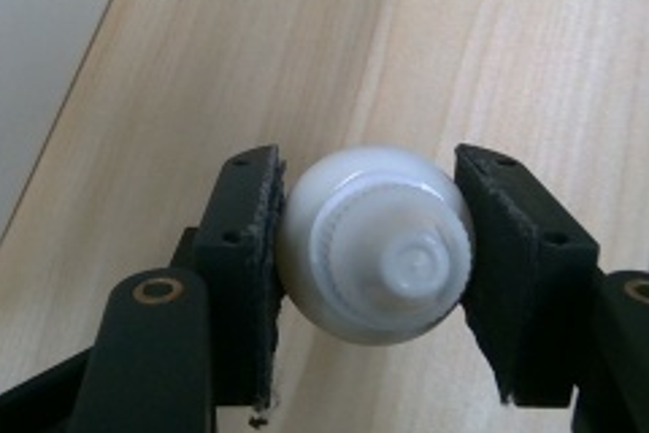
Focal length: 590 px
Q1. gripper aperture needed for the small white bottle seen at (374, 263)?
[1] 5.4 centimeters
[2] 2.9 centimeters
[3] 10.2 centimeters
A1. [2] 2.9 centimeters

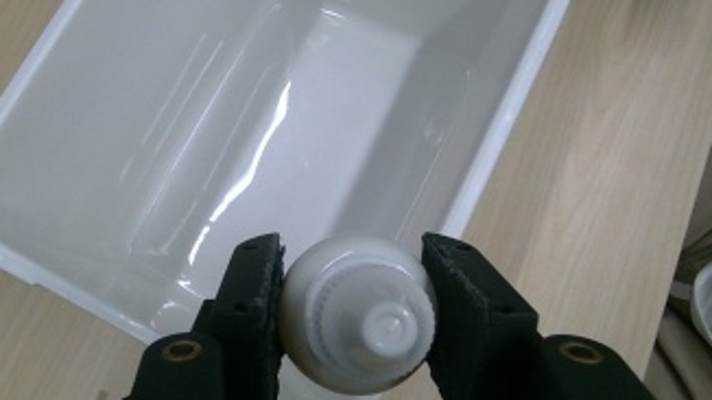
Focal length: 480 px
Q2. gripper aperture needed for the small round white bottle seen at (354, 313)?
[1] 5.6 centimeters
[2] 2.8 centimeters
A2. [2] 2.8 centimeters

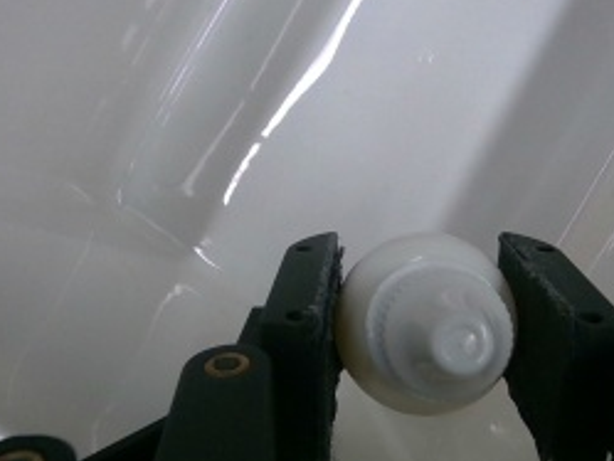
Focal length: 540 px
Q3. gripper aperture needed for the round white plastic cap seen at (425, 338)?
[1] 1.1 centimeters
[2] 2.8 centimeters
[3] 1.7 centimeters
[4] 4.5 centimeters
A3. [2] 2.8 centimeters

